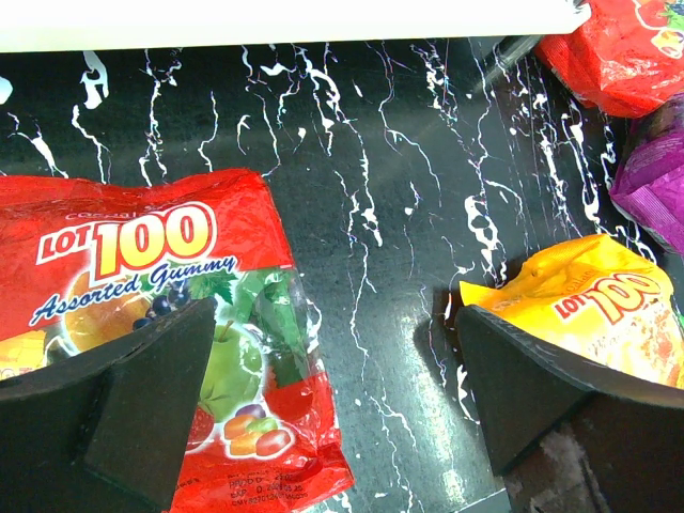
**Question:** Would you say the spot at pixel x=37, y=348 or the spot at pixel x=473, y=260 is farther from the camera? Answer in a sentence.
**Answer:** It's the spot at pixel x=473, y=260.

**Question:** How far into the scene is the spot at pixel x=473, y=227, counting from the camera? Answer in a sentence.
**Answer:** It's about 0.311 m away.

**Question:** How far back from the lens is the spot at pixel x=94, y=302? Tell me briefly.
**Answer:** Close to 0.153 m.

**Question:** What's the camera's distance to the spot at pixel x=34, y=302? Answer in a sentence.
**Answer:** I'd say 0.152 m.

